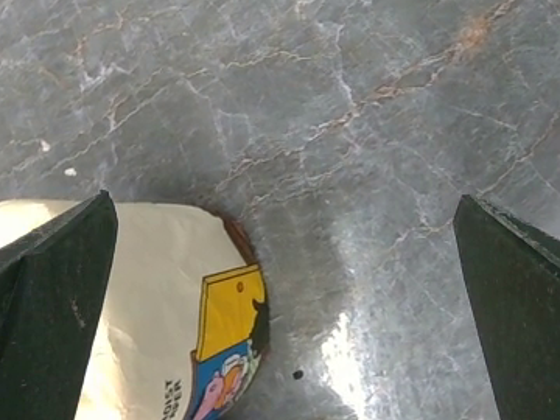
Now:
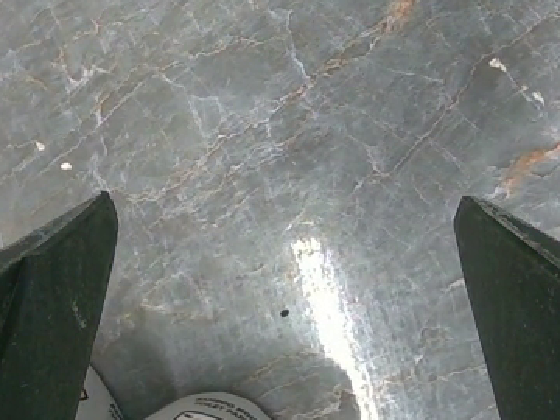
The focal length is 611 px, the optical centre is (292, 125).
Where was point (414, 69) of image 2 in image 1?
[482, 109]
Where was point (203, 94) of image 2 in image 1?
[231, 109]
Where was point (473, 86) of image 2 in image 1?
[553, 138]
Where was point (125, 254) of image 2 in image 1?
[124, 280]
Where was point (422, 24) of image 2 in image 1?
[497, 57]
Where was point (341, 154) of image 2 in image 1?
[384, 199]
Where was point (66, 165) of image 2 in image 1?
[70, 171]
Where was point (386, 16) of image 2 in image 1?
[455, 43]
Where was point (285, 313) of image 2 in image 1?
[299, 375]
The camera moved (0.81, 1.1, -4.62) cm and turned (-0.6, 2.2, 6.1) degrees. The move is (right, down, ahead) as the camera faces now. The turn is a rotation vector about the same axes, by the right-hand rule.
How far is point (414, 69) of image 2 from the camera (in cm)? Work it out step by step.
Match in image 1: (482, 109)
Lens distortion: small
Corrected for the turn = (482, 109) rotated by (0.6, -2.2, -6.1) degrees = (454, 84)
Parallax in x = 454 - 414 = 40 px
Pixels from centre = 454 - 292 = 162 px
Depth = (focal length * move right - pixels from centre * move ahead) / parallax = (611 * 0.81 - 162 * (-4.62)) / 40 = (494.91 - (-748.44)) / 40 = 1243.35 / 40 = 31.1 cm
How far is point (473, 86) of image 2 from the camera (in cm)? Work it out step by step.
Match in image 1: (553, 138)
Lens distortion: small
Corrected for the turn = (553, 138) rotated by (0.6, -2.2, -6.1) degrees = (525, 105)
Parallax in x = 525 - 473 = 52 px
Pixels from centre = 525 - 292 = 233 px
Depth = (focal length * move right - pixels from centre * move ahead) / parallax = (611 * 0.81 - 233 * (-4.62)) / 52 = (494.91 - (-1076.46)) / 52 = 1571.37 / 52 = 30.2 cm
